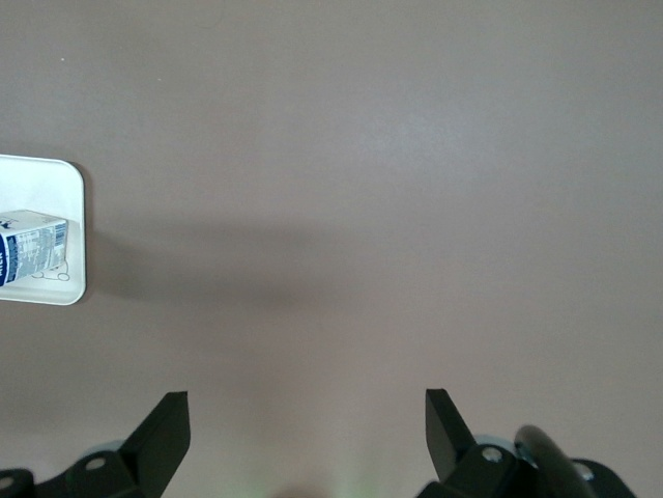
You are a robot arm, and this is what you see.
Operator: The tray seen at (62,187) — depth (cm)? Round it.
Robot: 59 cm
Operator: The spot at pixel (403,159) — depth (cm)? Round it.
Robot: 57 cm
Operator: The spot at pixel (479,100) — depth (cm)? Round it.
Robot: 55 cm
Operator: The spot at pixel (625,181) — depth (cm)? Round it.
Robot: 56 cm
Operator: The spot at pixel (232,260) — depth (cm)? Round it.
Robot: 60 cm
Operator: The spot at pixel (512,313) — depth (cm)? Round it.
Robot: 60 cm
